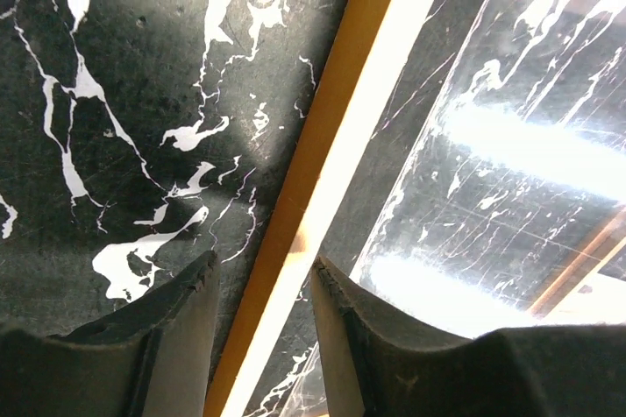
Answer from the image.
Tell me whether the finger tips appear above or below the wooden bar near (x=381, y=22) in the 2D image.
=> Below
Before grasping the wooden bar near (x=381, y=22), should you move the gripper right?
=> Yes
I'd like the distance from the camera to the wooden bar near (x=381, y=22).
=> 10.1 centimeters
